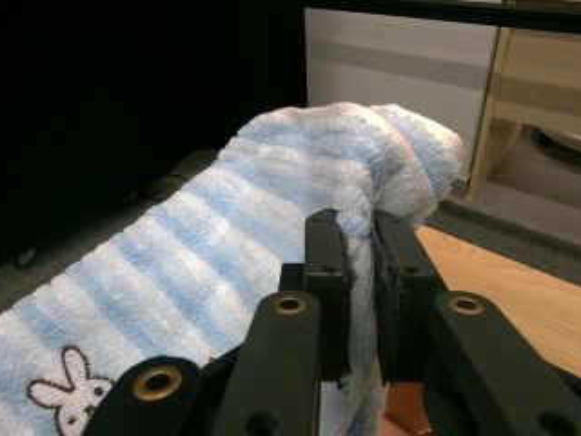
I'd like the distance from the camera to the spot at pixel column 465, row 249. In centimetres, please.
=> 41.4 cm
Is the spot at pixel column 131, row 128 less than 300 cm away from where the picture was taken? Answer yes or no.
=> yes
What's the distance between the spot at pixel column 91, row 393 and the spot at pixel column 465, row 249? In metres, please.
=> 0.391 m
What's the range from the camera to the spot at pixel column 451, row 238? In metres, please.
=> 0.430 m
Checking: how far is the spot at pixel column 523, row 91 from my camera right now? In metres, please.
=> 1.129 m
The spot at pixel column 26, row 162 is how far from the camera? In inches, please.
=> 46.3 in
